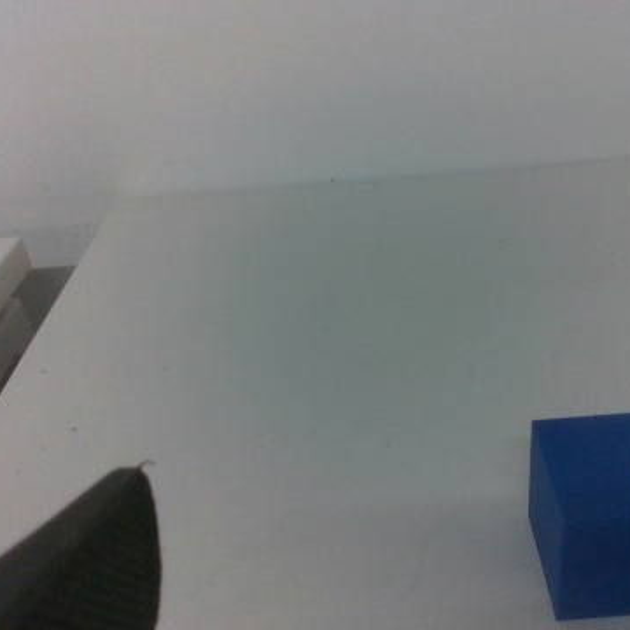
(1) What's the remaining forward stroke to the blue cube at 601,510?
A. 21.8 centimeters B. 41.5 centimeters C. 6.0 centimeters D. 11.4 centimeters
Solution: D
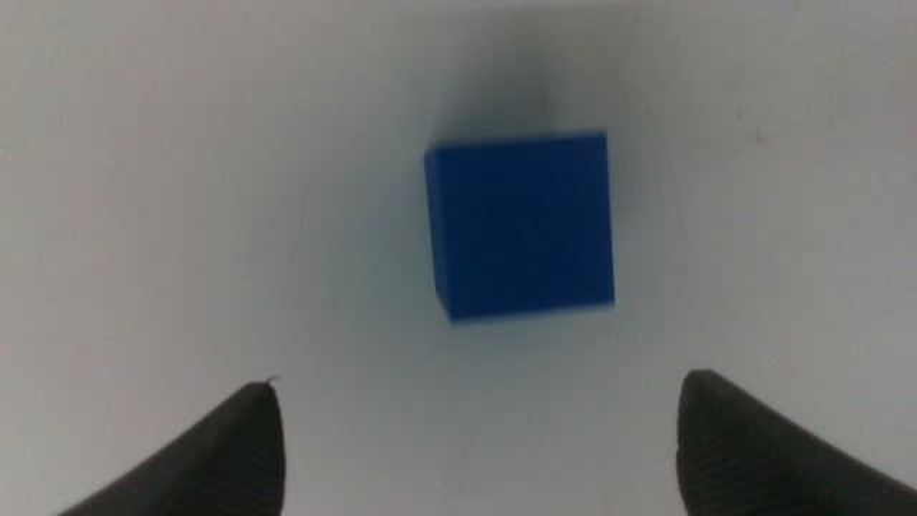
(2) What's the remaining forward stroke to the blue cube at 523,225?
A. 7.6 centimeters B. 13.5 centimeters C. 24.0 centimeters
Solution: A
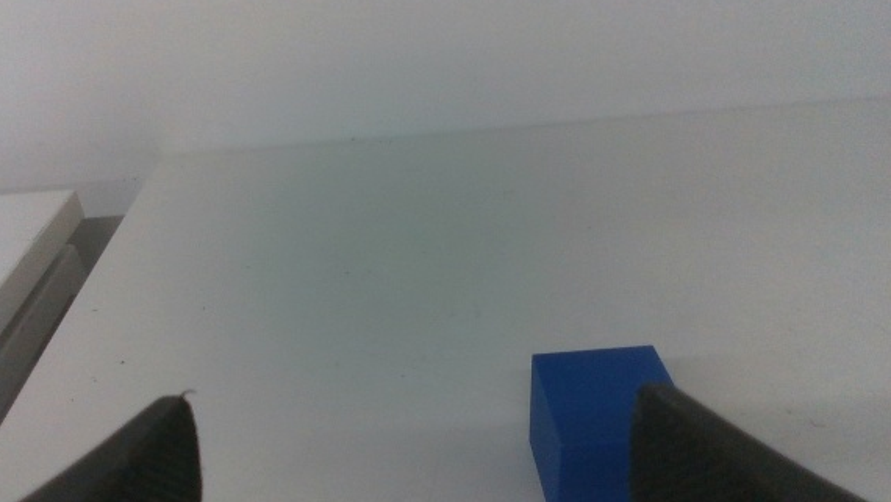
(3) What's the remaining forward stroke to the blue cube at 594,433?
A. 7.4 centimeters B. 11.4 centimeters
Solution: B
